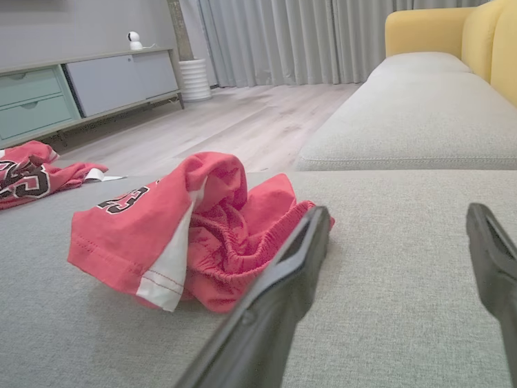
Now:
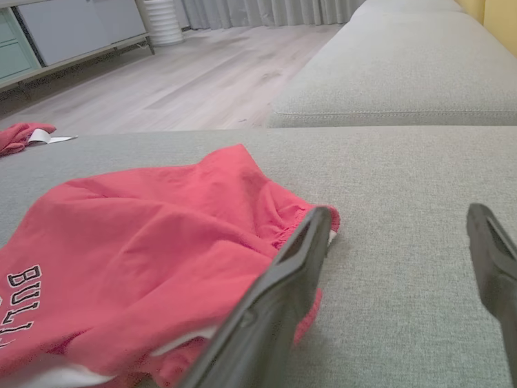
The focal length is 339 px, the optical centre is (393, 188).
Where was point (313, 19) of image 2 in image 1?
[332, 79]
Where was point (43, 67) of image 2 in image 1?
[82, 118]
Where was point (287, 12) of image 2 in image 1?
[307, 73]
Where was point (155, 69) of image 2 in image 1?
[184, 122]
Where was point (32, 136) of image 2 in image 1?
[88, 174]
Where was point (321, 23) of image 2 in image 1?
[339, 83]
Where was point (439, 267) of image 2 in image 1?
[457, 281]
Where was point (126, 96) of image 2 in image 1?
[156, 146]
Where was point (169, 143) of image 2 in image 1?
hidden
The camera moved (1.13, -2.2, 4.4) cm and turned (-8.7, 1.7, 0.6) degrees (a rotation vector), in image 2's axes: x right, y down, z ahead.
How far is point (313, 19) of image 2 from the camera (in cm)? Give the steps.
In image 1: (332, 79)
Lens distortion: small
With the camera's turn undone = (332, 79) rotated by (8.7, -1.7, -0.6) degrees = (316, 19)
Disparity in x = 316 - 313 = 3 px, too small to triangulate
Estimated depth ≈ 353.3 cm
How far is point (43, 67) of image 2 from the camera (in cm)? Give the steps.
In image 1: (82, 118)
Lens distortion: too large to triangulate
Estimated depth ≈ 181.2 cm
